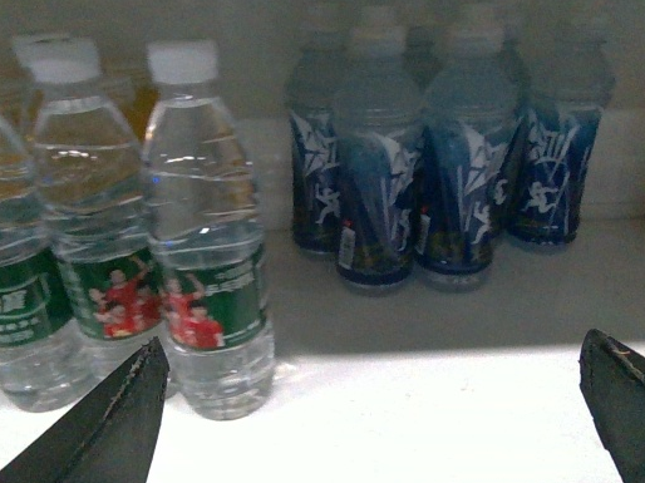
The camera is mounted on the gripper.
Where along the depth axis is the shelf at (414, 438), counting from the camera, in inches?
12.1in

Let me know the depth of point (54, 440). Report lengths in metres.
0.072m

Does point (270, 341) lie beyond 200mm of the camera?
yes

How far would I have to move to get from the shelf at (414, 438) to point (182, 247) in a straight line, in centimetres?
18.0cm

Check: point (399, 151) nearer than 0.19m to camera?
no

